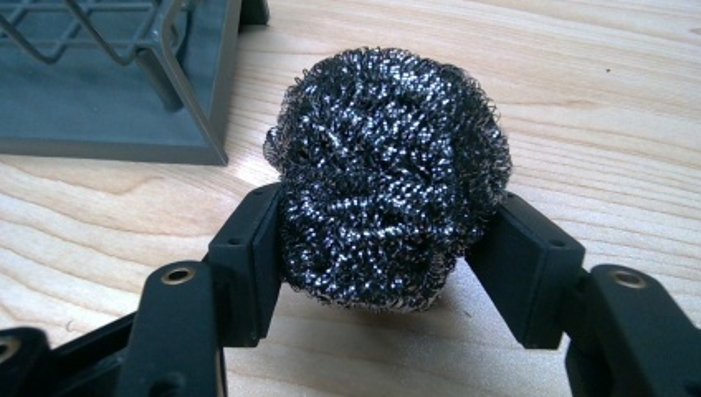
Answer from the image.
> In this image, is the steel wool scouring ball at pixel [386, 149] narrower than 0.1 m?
Yes.
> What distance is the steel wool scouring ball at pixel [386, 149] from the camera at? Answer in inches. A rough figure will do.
Approx. 3 in.
